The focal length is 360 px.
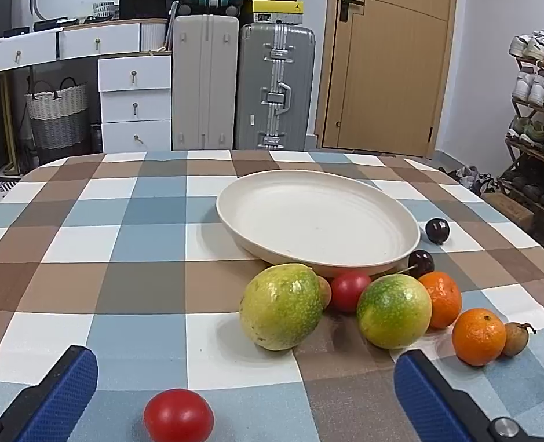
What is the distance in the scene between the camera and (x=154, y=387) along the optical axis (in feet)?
0.590

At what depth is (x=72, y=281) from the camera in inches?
9.85

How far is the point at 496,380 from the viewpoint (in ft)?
0.666

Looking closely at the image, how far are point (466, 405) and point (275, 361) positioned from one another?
154 millimetres

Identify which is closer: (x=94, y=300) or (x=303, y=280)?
(x=303, y=280)

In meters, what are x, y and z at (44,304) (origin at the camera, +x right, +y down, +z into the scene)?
(-0.169, 0.061, 0.222)

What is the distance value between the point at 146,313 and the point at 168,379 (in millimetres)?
62

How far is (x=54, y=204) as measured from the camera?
0.365 metres

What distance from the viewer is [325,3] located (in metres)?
1.903

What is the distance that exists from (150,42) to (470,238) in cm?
154.2

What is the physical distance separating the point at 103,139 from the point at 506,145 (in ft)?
7.460

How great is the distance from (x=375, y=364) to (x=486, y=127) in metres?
2.323

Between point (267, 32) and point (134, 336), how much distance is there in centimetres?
153.4

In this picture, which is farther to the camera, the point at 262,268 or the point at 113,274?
the point at 262,268

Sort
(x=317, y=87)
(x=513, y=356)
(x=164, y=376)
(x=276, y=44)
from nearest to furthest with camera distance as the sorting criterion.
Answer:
1. (x=164, y=376)
2. (x=513, y=356)
3. (x=276, y=44)
4. (x=317, y=87)

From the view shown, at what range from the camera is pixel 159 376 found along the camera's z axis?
0.188 metres

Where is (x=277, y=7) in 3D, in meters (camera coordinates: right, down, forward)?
(0.046, -1.022, 1.484)

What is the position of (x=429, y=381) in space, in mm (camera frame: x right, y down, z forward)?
(44, 42, 83)

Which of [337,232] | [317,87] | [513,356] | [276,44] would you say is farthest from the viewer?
[317,87]

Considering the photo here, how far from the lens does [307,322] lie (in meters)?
0.202

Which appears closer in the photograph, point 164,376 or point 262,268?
point 164,376

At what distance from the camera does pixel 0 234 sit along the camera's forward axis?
0.953ft

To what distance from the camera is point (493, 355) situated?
0.666 ft
